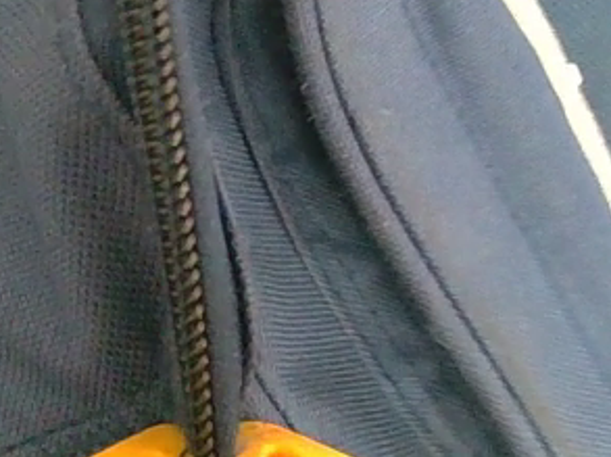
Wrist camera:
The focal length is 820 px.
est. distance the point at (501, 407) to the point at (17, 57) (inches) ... 3.8
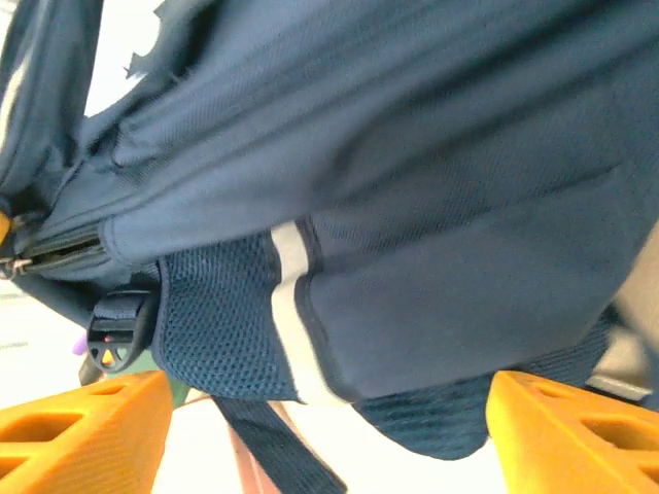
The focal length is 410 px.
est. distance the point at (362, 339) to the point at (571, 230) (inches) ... 2.7
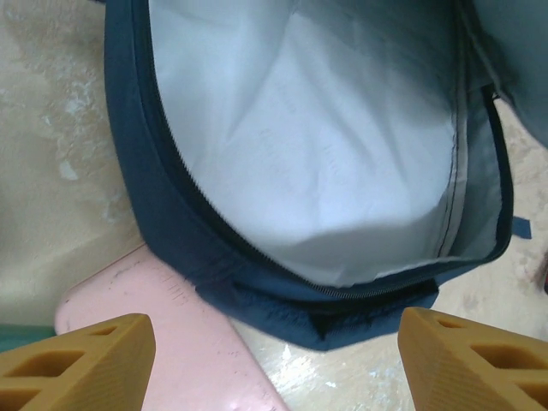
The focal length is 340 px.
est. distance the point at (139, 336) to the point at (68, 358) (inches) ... 0.7
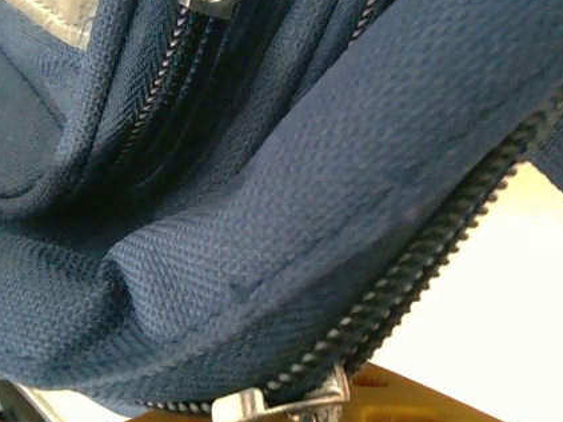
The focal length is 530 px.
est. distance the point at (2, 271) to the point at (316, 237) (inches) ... 1.6
